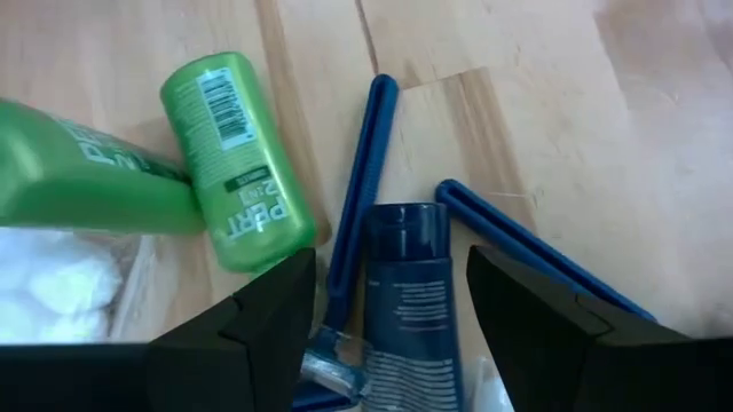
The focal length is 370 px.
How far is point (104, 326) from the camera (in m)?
0.146
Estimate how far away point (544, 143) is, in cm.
14.0
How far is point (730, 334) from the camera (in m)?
0.126
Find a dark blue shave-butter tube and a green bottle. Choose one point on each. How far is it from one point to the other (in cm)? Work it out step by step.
Dark blue shave-butter tube: pixel (410, 327), depth ≈ 11.8 cm
Green bottle: pixel (258, 216), depth ≈ 12.7 cm
Difference in the image plane ≈ 6.1 cm
Depth difference = 12.7 - 11.8 = 0.9 cm
Distance = sqrt(difference in the image plane^2 + depth difference^2) = sqrt(6.1^2 + 0.9^2) = 6.2 cm
